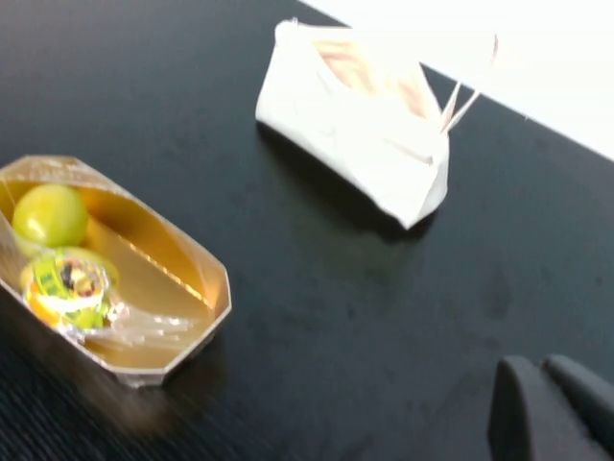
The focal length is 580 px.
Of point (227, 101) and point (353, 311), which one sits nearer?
point (353, 311)

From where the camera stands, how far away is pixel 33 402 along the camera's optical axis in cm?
36.1

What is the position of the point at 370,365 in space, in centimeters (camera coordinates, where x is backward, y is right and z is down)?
(-41.3, 4.6, 8.7)

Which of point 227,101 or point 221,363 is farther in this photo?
point 227,101

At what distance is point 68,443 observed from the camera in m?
0.35

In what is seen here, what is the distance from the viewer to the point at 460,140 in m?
0.60

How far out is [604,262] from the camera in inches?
20.36

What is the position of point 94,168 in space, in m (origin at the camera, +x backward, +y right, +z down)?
(-0.501, -0.180, -0.064)

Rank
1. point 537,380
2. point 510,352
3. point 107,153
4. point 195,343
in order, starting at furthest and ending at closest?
point 107,153
point 510,352
point 195,343
point 537,380

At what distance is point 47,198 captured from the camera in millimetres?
409

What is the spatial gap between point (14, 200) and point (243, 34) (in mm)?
358

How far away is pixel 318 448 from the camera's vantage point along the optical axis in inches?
14.50

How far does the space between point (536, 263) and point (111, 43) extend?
1.585 ft

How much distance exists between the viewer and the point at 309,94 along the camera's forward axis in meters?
0.50

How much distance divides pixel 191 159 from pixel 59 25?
0.25 m

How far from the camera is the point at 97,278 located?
372mm

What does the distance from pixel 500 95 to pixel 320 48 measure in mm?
266

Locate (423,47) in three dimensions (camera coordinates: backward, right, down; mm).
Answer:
(-697, 141, -232)

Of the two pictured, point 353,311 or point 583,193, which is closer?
point 353,311

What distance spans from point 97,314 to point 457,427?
9.63 inches

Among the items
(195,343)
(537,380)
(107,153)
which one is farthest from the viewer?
(107,153)

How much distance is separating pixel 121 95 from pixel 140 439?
0.35 meters

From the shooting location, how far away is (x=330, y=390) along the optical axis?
15.59 inches
